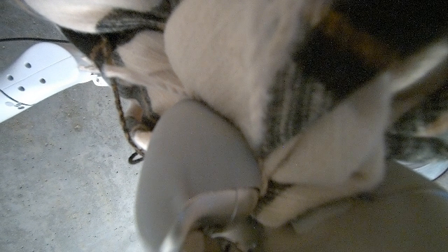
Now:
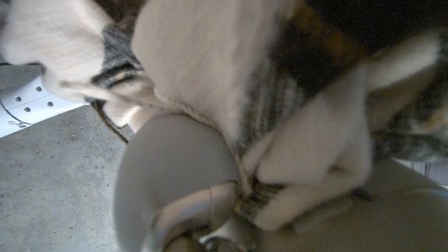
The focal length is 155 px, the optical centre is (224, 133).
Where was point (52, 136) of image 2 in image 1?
[57, 128]
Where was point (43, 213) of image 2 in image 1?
[61, 202]
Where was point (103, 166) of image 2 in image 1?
[110, 154]
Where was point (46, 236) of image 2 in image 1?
[67, 222]
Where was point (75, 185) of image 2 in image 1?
[87, 174]
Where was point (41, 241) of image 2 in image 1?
[63, 226]
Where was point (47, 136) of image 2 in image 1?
[52, 129]
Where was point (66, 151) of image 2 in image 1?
[72, 142]
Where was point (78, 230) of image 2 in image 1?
[95, 215]
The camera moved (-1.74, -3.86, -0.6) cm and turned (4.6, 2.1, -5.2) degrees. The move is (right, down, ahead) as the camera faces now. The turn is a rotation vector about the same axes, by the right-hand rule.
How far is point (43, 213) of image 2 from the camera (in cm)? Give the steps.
Same point in image 1: (61, 202)
Lens distortion: small, but non-square pixels can throw off triangulation
Depth by eye ≈ 59.6 cm
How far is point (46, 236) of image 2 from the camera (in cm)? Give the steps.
Same point in image 1: (67, 222)
Lens distortion: small, but non-square pixels can throw off triangulation
Depth by eye ≈ 60.7 cm
